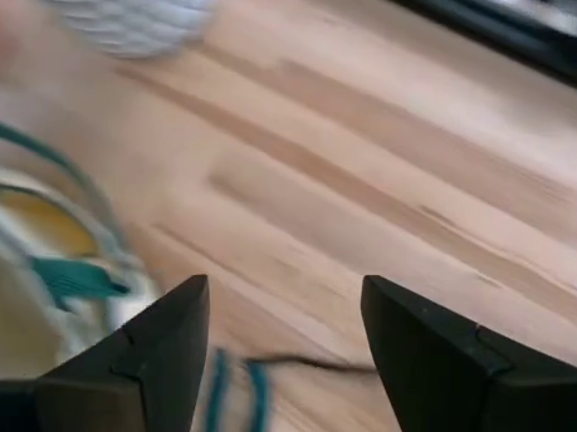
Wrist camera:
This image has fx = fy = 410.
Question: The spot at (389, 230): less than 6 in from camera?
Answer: no

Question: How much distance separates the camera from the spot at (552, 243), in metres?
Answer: 0.298 m, roughly.

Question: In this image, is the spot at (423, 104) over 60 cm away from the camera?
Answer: no

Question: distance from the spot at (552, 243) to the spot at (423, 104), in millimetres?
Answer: Roughly 132 mm.

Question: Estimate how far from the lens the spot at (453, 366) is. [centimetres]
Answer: It's about 6.9 cm away.

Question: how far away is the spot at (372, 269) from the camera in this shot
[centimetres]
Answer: Close to 30.3 cm.

